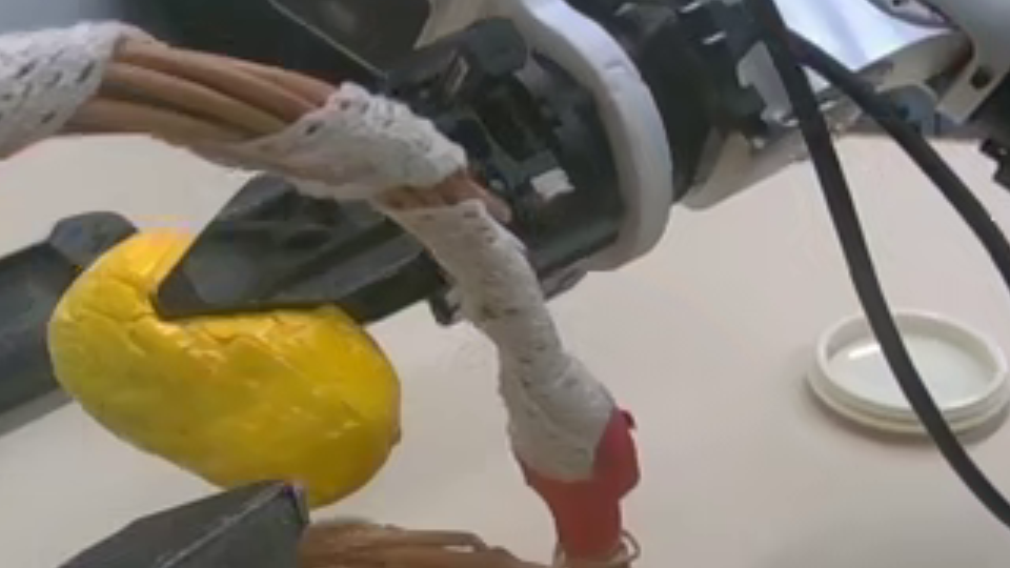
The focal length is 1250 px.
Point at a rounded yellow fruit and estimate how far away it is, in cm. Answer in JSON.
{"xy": [247, 399], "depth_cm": 24.6}
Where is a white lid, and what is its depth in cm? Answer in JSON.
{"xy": [954, 358], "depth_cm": 52.8}
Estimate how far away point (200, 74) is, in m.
0.17
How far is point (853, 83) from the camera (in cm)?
28.6
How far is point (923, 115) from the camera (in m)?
0.33
